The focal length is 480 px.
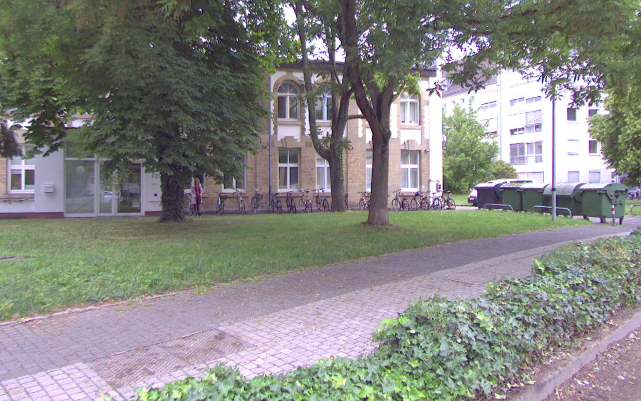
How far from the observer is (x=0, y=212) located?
1935 centimetres

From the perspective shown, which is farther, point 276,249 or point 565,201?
point 565,201

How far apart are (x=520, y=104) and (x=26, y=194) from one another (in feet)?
158

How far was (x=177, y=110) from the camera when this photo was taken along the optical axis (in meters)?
10.1

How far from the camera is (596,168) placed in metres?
50.5

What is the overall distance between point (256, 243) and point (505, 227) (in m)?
7.49

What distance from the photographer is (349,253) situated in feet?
29.0

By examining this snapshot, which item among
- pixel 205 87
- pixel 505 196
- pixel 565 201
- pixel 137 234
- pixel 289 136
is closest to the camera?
pixel 205 87

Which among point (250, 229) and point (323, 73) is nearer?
point (323, 73)

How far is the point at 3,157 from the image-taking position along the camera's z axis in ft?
58.1

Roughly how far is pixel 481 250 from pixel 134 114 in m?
7.35

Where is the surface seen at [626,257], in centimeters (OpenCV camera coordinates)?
(322, 57, 540)

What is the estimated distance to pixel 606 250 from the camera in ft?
18.5

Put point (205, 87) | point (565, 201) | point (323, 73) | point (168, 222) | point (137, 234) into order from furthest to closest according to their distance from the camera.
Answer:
point (565, 201) > point (168, 222) > point (137, 234) > point (205, 87) > point (323, 73)

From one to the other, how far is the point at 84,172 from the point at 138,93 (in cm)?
1369

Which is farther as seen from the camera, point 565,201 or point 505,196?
point 505,196

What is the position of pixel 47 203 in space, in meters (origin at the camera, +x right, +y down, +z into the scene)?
(-11.59, 0.14, 19.72)

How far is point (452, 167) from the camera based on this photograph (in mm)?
43595

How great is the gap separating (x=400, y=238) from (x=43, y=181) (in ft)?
53.1

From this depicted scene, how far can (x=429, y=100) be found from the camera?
1088 inches

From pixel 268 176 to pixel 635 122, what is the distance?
81.1 feet

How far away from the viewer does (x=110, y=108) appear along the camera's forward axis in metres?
9.90

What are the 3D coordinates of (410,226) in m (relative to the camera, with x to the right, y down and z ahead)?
(2.36, 0.65, 13.09)
